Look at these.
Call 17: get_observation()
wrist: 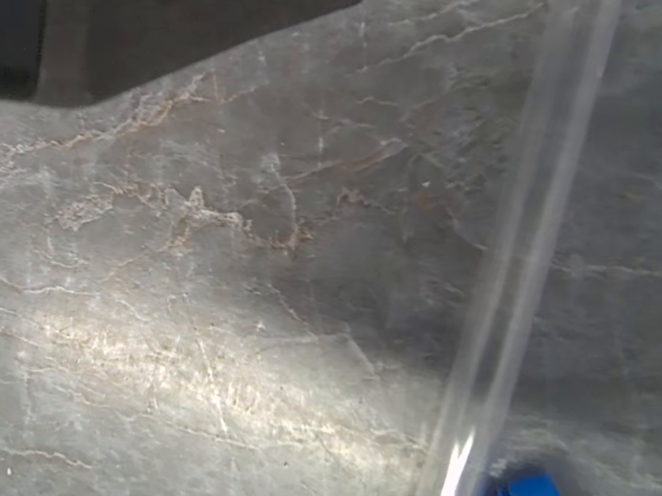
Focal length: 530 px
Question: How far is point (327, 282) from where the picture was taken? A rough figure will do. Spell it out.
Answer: One hundred sixty-one millimetres

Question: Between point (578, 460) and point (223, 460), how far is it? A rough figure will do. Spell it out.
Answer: Ninety-eight millimetres

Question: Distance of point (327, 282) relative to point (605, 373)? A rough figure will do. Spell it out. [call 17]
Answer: Seventy-three millimetres

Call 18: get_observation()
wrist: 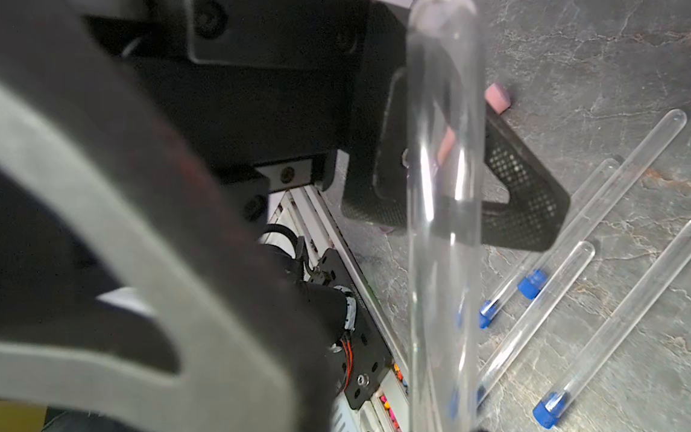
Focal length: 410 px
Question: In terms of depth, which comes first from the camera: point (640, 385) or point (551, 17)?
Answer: Point (640, 385)

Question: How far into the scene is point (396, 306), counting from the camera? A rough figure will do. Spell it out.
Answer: Four hundred nineteen millimetres

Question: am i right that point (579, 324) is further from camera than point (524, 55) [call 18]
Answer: No

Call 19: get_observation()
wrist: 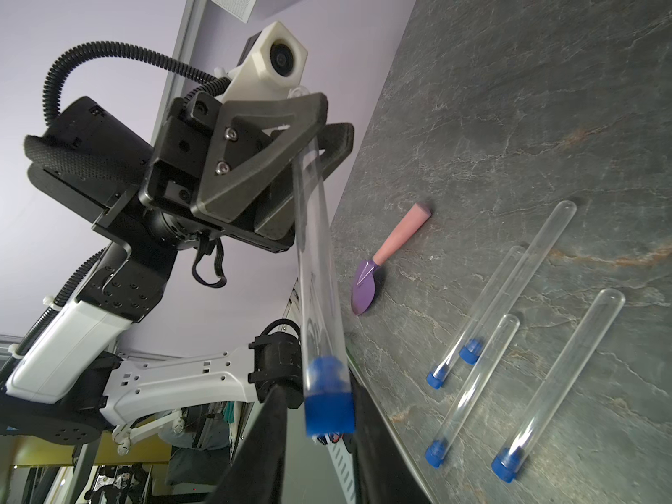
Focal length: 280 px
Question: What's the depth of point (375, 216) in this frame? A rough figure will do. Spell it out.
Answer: Five hundred two millimetres

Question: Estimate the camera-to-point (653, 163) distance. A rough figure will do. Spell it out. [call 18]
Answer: Two hundred forty-one millimetres

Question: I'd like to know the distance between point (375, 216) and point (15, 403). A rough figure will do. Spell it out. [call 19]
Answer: Five hundred millimetres

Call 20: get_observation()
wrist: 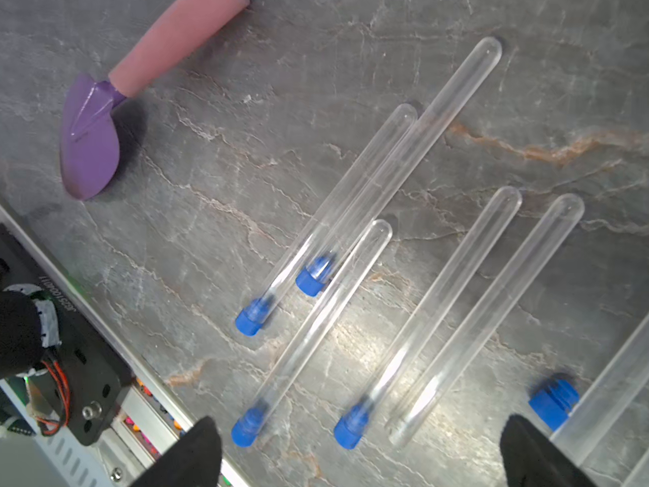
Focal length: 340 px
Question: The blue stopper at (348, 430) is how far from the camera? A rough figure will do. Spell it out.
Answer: One hundred eighty-eight millimetres

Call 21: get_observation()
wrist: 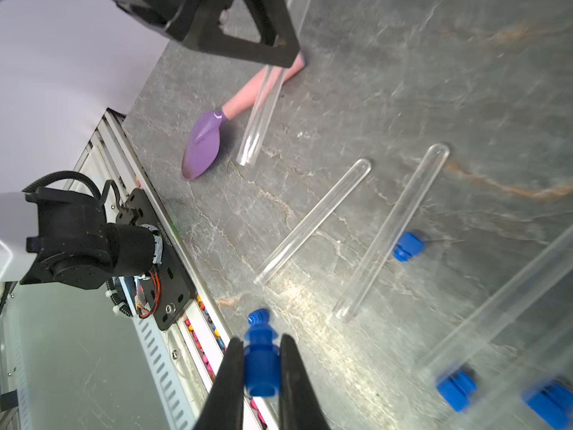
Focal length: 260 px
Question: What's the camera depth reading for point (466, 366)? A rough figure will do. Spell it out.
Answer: One hundred ninety-four millimetres

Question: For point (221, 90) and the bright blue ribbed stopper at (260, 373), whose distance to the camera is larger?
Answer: Point (221, 90)

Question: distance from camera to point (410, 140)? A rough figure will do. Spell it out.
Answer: Two hundred twenty-eight millimetres

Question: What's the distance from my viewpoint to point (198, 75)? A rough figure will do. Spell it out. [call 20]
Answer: Two hundred forty-three millimetres

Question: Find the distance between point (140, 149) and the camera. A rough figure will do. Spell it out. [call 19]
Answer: One hundred ninety-eight millimetres

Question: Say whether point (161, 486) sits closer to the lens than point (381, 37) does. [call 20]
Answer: Yes

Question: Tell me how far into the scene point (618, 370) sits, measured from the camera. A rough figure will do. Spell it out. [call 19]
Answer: Two hundred eight millimetres

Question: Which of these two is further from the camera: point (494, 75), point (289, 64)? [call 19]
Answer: Point (494, 75)

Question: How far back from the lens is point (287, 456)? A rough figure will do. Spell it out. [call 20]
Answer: Two hundred twenty-one millimetres

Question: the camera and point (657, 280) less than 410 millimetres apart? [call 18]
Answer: Yes

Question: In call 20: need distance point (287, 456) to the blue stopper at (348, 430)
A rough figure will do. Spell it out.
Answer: Fifty-eight millimetres

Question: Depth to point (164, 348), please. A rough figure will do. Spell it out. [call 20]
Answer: Two hundred fifty-nine millimetres

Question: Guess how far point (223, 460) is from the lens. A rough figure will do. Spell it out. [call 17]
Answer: One hundred seventy millimetres

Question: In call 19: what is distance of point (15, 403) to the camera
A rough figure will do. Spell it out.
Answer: Two hundred sixty-four millimetres

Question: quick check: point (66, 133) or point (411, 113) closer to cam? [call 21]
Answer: Point (411, 113)

